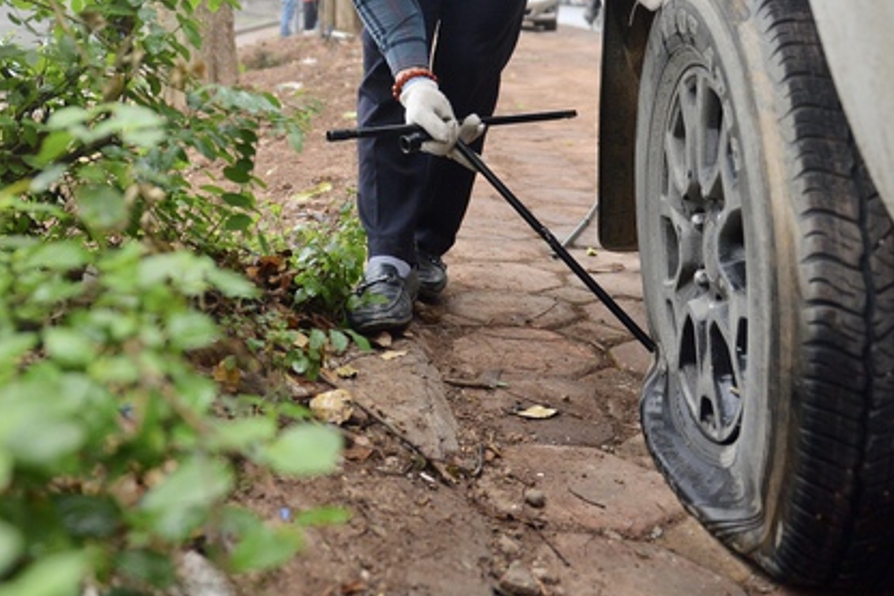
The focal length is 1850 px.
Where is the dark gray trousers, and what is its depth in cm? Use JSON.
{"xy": [467, 50], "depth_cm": 370.9}
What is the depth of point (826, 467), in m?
2.274
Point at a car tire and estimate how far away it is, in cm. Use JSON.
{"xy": [804, 304], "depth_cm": 226.5}
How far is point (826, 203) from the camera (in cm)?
227.6
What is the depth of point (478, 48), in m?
3.711
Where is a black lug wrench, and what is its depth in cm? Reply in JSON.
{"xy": [480, 166], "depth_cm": 334.0}
